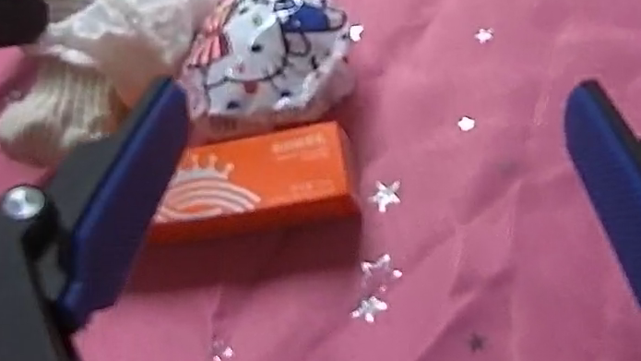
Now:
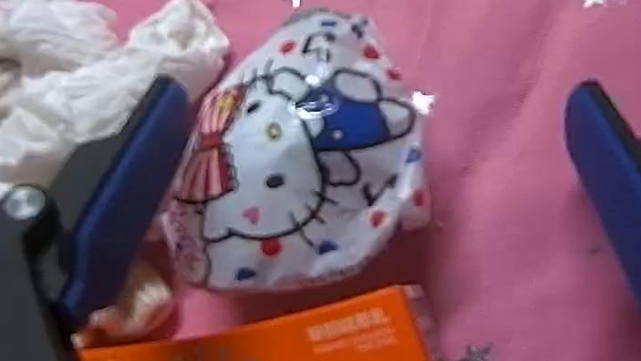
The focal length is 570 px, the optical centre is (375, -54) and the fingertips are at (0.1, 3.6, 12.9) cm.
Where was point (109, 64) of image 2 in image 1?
out of view
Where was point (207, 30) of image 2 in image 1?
out of view
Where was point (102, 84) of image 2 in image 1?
out of view
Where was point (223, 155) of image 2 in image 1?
[222, 37]
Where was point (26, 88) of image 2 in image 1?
out of view
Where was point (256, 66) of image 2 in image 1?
out of view
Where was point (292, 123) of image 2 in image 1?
[270, 16]
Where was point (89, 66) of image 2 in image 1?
out of view
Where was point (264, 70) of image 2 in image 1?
out of view
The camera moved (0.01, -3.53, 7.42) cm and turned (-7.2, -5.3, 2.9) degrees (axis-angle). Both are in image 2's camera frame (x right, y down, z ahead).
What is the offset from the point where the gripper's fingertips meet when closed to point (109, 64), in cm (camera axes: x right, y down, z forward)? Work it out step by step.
In image 1: out of view, so can't triangulate
Depth by eye ≈ 13.1 cm
Right of the camera ≈ -6.8 cm
Down from the camera ≈ 3.0 cm
Offset = (right, down, depth) - fingertips = (-6.8, 3.0, 13.1) - (0.1, 3.6, 12.9) = (-6.9, -0.6, 0.2) cm
Is that point where the fingertips would close? no
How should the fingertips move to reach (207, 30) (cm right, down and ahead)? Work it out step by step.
In image 1: out of view, so can't triangulate
Depth by eye ≈ 15.9 cm
Right of the camera ≈ -4.9 cm
Down from the camera ≈ 2.4 cm
Offset = (right, down, depth) - fingertips = (-4.9, 2.4, 15.9) - (0.1, 3.6, 12.9) = (-5.0, -1.2, 3.0) cm
Is that point where the fingertips would close? no
